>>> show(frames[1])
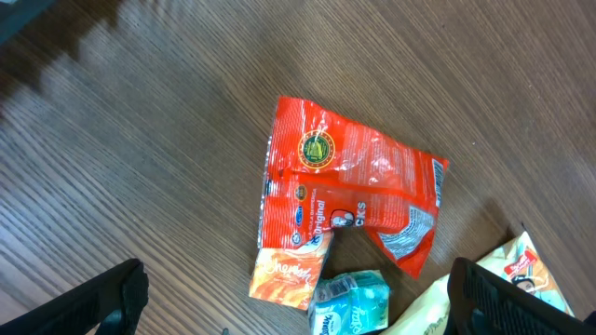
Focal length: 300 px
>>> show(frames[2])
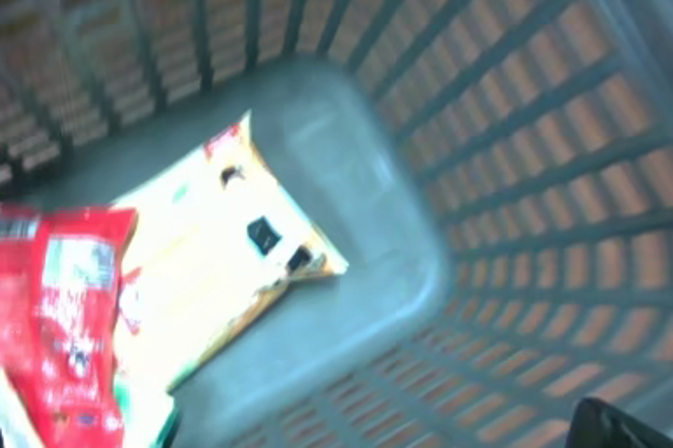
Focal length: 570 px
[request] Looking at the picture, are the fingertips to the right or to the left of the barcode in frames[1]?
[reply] Left.
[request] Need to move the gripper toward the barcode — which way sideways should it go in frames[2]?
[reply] Left.
